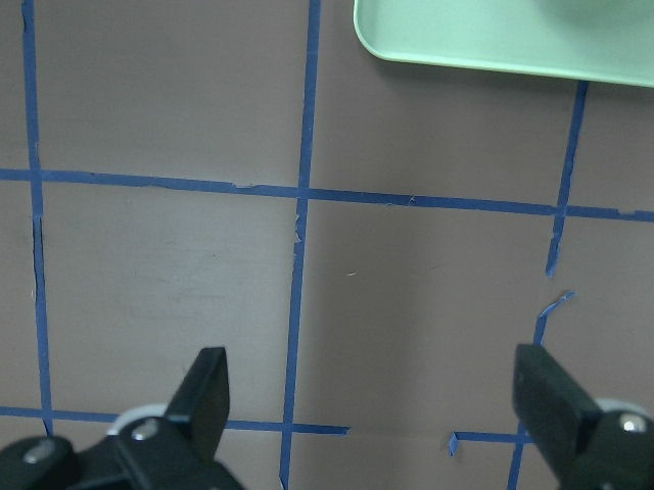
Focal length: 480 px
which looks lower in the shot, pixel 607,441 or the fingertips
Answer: pixel 607,441
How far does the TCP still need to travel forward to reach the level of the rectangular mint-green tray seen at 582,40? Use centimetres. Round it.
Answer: roughly 29 cm
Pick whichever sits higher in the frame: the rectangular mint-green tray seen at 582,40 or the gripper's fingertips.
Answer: the rectangular mint-green tray seen at 582,40
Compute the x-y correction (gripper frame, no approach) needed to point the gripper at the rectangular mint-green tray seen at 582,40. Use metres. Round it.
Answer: right by 0.19 m / up by 0.16 m
